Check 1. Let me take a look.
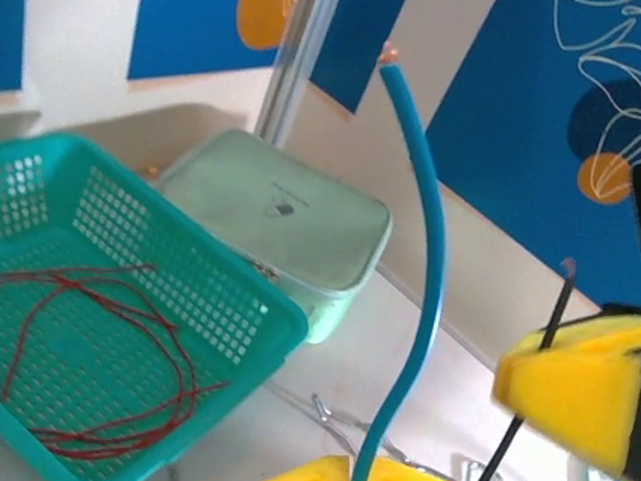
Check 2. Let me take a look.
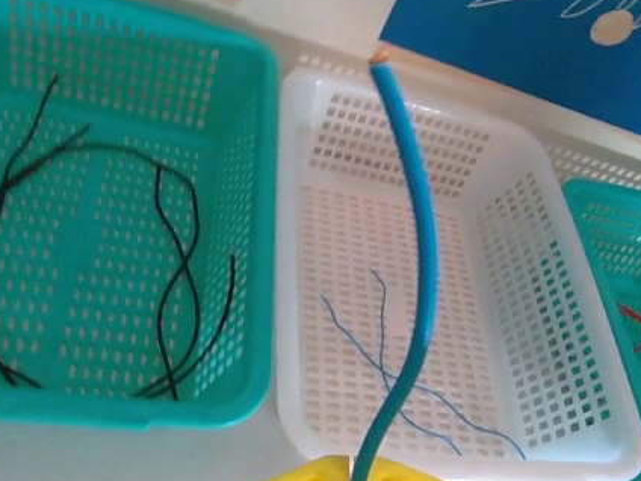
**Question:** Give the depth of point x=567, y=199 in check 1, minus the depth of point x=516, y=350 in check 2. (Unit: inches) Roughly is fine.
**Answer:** 8 inches

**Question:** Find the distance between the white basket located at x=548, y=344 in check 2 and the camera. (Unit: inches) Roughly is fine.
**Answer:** 19 inches

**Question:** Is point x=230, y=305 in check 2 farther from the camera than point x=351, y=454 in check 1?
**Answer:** No

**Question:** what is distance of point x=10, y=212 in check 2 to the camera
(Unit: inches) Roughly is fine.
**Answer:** 18 inches

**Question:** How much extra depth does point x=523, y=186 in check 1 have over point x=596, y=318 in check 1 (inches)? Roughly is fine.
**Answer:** 20 inches

